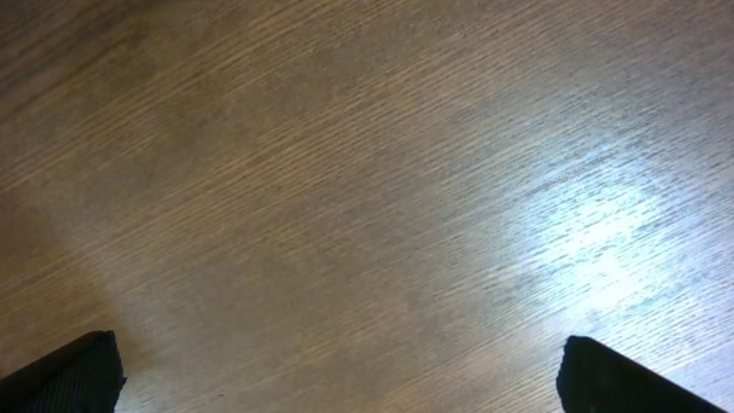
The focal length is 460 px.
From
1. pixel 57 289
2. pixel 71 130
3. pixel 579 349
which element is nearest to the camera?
pixel 579 349

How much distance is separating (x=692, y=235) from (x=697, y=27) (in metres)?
0.103

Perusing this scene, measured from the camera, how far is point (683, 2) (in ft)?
0.697

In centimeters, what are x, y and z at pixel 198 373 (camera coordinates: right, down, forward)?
(-9.3, 9.2, 25.0)

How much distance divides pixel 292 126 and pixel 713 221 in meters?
0.218

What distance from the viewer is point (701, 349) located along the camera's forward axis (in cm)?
26.9

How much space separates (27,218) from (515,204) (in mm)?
243

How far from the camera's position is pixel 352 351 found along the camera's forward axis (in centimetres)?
25.3

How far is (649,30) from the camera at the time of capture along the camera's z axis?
8.47 inches

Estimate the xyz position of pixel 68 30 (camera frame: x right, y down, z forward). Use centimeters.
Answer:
(-13.4, -7.9, 19.5)

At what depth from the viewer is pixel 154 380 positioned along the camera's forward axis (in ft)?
0.819

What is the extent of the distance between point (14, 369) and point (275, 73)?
0.706ft

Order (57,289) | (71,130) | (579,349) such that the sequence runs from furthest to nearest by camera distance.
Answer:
(57,289) > (71,130) > (579,349)

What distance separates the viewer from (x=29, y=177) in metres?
0.212

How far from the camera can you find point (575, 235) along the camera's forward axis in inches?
9.55

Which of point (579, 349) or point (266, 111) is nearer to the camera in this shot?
point (579, 349)

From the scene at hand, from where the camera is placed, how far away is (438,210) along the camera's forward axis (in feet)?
0.764

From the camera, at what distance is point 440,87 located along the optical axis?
0.707ft

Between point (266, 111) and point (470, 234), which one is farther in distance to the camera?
point (470, 234)

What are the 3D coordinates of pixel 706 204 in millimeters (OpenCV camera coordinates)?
(171, -1, 243)

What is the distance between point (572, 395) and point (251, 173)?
0.167 meters

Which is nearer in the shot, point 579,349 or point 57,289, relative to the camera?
point 579,349

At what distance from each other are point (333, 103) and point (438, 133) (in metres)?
0.052
